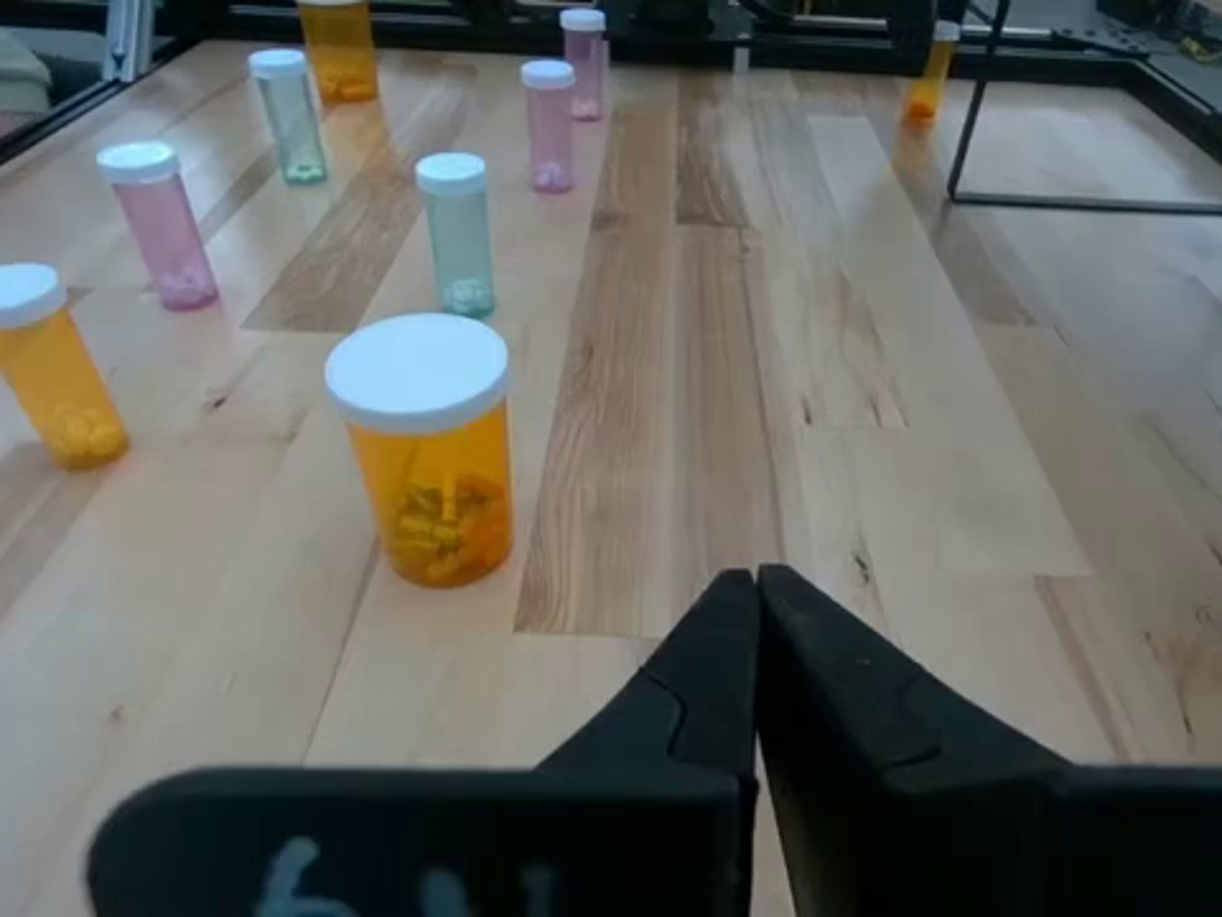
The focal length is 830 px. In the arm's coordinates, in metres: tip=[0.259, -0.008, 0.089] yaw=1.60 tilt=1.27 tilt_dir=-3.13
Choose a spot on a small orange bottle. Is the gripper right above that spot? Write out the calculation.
Small orange bottle: pixel (421, 368)
Going straight down, the gripper lands: below the picture
Gap right in the picture ≈ -0.074 m
Gap up in the picture ≈ 0.101 m
Picture right, in the arm's axes = (cos(yaw), sin(yaw)) = (cos(1.60), sin(1.60)) = (-0.029, 1.000)
Picture up, in the arm's axes = (-sin(yaw), cos(yaw)) = (-1.000, -0.029)
Move = gap right * picture right + gap up * picture up = -0.074 * (-0.029, 1.000) + 0.101 * (-1.000, -0.029) = (-0.099, -0.077) m
Target = tip + move = (0.259, -0.008) + (-0.099, -0.077) = (0.160, -0.085) m
Distance to move = sqrt((-0.099)^2 + (-0.077)^2) = 0.125 m
Lined up (within 0.02 m)? 0.125 >= 0.02, so no
